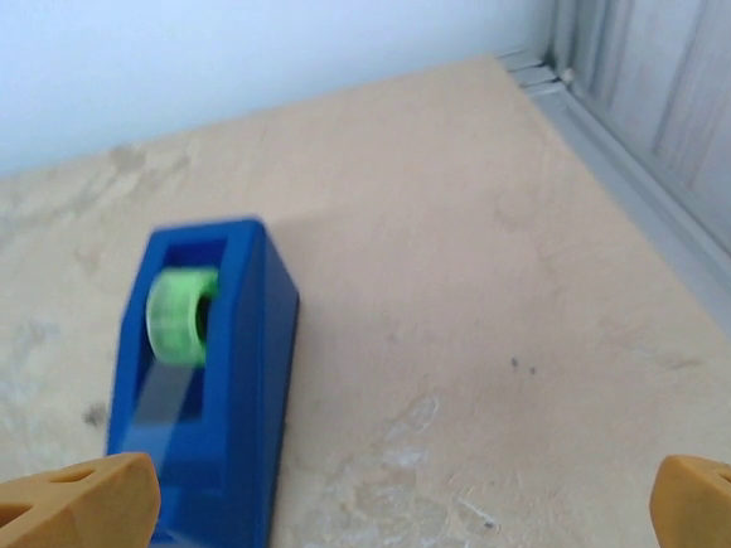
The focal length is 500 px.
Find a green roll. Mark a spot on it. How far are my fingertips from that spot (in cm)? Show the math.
Where the fingertips would meet: pixel (404, 478), depth: about 9.4 cm
Green roll: pixel (177, 315), depth: about 19.9 cm
Ahead = object depth - fingertip depth = 19.9 - 9.4 = 10.5 cm
Right of the fingertips: about -9.0 cm
Down from the fingertips: about -2.7 cm
Total distance = sqrt(ahead^2 + right^2 + down^2) = sqrt(10.5^2 + (-9.0)^2 + (-2.7)^2) = 14.1 cm
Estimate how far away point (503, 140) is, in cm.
36.6
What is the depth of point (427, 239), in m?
0.313
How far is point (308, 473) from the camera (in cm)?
23.0
